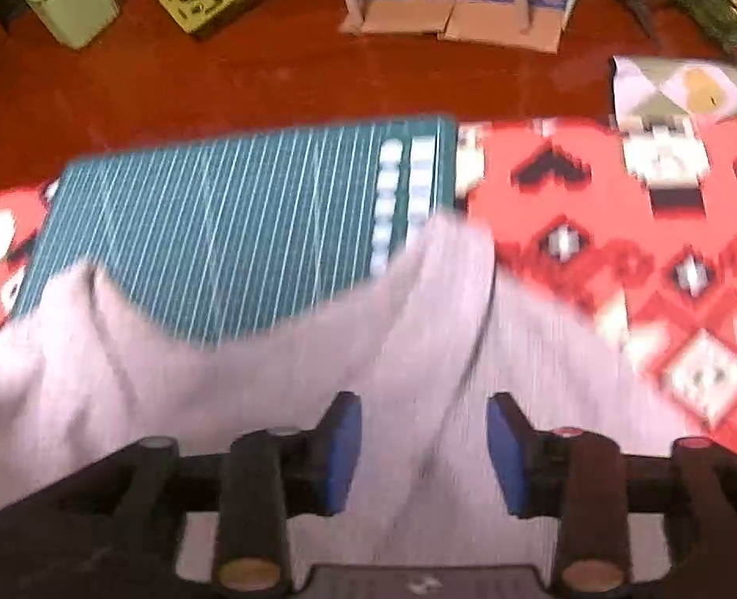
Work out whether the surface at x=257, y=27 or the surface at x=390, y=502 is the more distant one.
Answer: The surface at x=257, y=27.
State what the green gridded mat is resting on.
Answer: The green gridded mat is resting on a red patterned cloth.
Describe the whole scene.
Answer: A dark two-jawed gripper with blue inner pads is held over a pale, greyish-pink piece of fabric that fills much of the lower view. The fabric partly covers a green gridded mat and a red patterned cloth on a reddish-brown surface. Several partly visible items, including something yellow and a cardboard-like object, sit along the far edge.
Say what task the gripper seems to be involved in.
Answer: The gripper seems to be handling or folding a piece of pale fabric.
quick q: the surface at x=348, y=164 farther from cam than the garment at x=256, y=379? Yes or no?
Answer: Yes.
